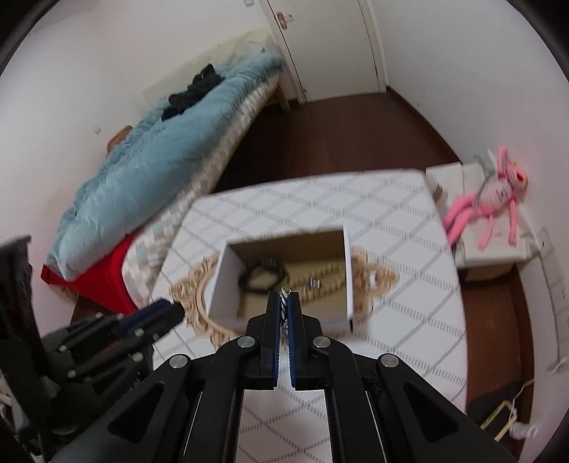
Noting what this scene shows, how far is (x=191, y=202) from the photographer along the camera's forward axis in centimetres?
59.0

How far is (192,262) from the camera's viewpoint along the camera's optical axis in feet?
1.381

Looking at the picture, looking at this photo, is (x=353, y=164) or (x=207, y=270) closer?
(x=207, y=270)

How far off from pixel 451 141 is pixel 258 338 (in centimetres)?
132.7

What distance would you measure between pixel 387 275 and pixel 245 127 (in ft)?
3.095

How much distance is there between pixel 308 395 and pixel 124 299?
508 millimetres

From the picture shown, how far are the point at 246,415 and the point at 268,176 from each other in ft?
4.033

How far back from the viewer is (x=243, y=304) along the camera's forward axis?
32.7 cm

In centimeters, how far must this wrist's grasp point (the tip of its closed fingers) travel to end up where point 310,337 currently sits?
4.5

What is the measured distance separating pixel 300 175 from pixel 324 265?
3.185 feet

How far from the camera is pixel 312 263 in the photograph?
332mm

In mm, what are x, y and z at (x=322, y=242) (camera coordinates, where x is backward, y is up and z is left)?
(-297, -1, -54)

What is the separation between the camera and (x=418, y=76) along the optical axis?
0.916m

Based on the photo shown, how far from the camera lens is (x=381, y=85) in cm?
162.1

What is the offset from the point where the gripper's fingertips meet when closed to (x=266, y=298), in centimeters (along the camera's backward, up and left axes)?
(-19.4, -4.9, 2.6)

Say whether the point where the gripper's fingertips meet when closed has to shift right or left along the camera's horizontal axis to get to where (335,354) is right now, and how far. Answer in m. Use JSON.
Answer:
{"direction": "right", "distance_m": 0.018}

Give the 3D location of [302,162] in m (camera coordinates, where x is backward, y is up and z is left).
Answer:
(-1.267, 0.480, -0.116)

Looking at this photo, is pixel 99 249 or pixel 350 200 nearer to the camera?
pixel 350 200

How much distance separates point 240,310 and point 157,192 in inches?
16.11

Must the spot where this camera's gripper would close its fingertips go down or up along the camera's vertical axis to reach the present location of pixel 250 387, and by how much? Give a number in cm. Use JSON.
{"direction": "down", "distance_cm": 1.7}

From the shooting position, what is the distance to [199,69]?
1.514 meters

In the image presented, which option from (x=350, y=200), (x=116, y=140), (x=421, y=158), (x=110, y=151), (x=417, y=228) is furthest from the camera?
(x=116, y=140)

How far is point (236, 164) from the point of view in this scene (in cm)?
151.0

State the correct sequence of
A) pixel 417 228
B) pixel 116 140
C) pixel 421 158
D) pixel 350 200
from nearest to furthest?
pixel 417 228, pixel 350 200, pixel 421 158, pixel 116 140

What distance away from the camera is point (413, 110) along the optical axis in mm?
1231

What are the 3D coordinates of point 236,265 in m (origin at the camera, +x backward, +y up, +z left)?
(-0.339, -0.037, 0.074)
